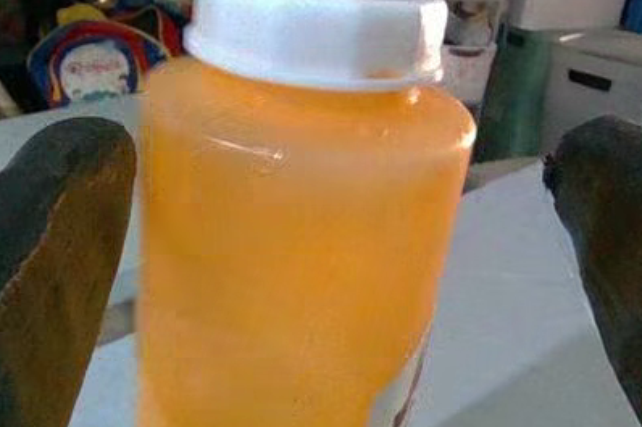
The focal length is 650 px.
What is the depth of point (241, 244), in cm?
9.1
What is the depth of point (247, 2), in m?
0.088
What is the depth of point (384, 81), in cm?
8.9
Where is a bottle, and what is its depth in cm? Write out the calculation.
Location: (291, 273)
Edge pixels: (143, 162), (467, 169)
Size in pixels = √((467 - 143)² + (169 - 162)²) = 324 px
Real size ≈ 4.9 cm
Distance = focal length × real size / size in pixels = 650 × 4.9 / 324 = 9.8 cm
